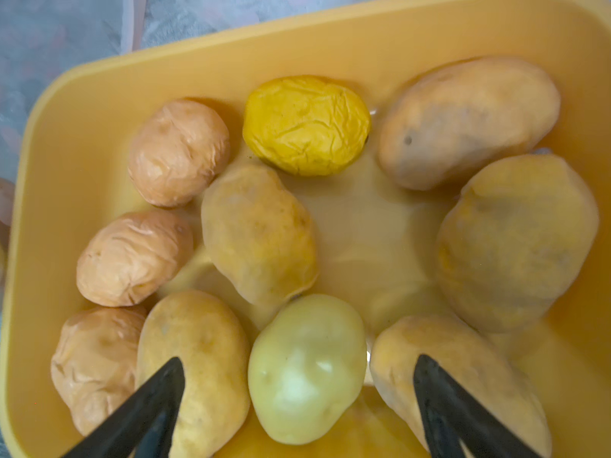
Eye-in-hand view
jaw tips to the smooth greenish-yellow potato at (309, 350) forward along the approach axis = 3.5 cm
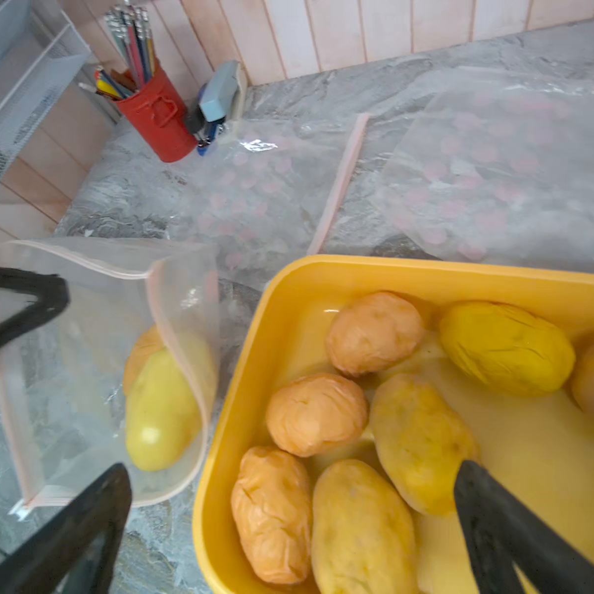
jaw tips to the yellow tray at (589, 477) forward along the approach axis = 9.2 cm
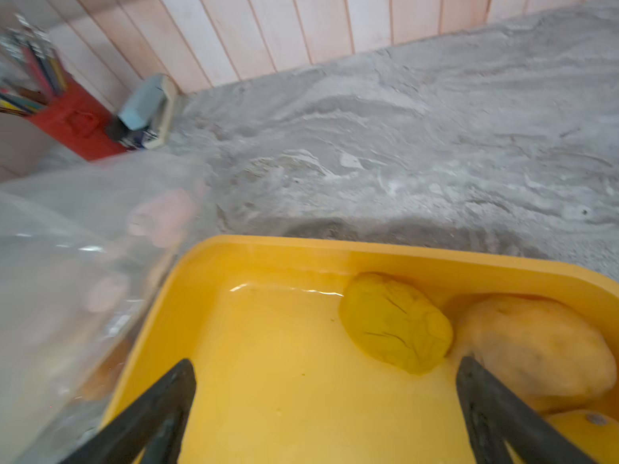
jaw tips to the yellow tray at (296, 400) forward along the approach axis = 8.3 cm
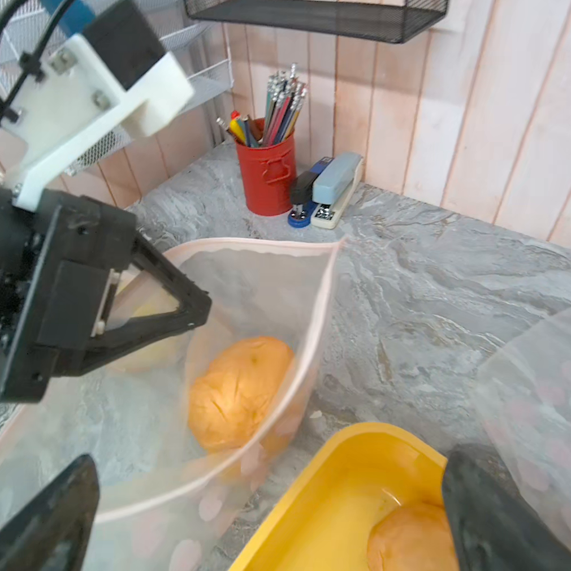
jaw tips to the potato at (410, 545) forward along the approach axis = 9.2 cm
